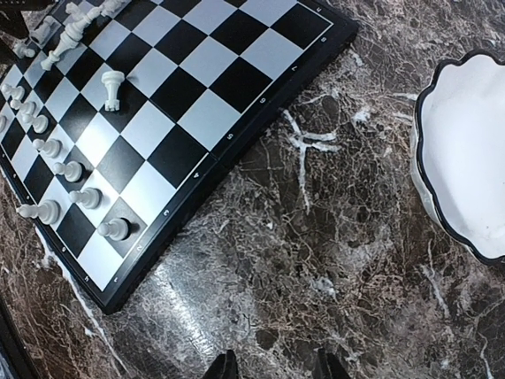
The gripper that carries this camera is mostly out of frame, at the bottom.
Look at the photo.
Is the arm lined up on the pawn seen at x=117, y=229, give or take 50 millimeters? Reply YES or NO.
NO.
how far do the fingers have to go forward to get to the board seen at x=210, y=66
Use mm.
154 millimeters ahead.
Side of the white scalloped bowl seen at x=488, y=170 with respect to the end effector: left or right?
Going by the photo, right.
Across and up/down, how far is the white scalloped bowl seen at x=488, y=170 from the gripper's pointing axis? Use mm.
Move the gripper 156 millimeters to the right and 37 millimeters up.
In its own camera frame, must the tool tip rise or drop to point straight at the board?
Up, toward the board.
